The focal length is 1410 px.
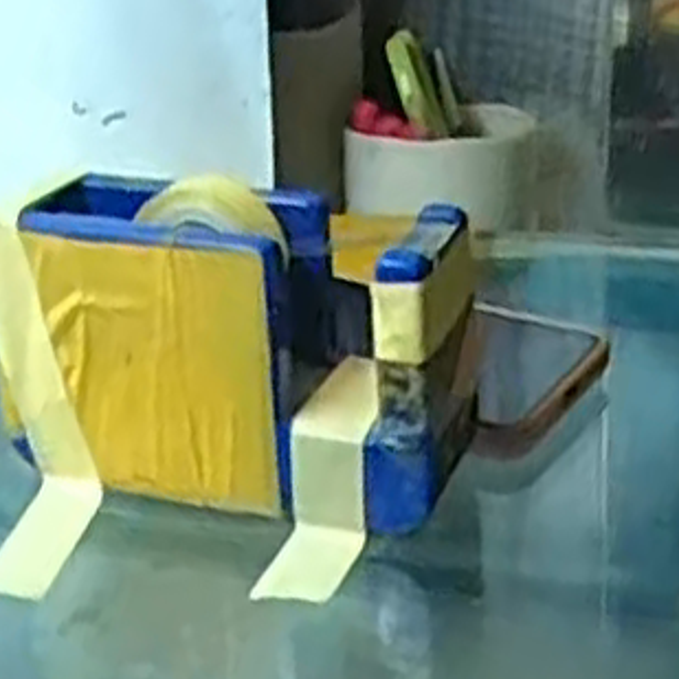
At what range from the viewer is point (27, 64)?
0.60 metres

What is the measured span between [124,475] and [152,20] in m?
0.24

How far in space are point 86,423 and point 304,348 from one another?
0.216ft

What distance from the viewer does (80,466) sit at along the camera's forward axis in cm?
41.0

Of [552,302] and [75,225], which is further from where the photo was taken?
[552,302]

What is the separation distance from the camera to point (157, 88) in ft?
1.94

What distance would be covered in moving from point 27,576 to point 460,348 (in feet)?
0.43

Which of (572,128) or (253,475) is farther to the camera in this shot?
(572,128)

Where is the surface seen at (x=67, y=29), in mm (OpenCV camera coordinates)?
(-117, -133, 593)

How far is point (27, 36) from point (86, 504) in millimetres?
273

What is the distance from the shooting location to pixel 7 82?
0.61 meters

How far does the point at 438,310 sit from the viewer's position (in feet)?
1.18

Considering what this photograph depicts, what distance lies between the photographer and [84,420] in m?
0.40

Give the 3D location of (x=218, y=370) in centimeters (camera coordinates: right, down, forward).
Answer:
(-3.3, 0.8, 38.1)

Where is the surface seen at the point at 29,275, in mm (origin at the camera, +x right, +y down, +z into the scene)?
(-87, -18, 390)

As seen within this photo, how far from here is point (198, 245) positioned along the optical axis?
368 millimetres

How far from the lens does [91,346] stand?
39.2cm

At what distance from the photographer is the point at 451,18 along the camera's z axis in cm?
66.3

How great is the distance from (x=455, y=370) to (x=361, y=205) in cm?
26.0

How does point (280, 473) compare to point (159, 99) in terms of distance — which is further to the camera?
point (159, 99)

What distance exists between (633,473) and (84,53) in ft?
0.99
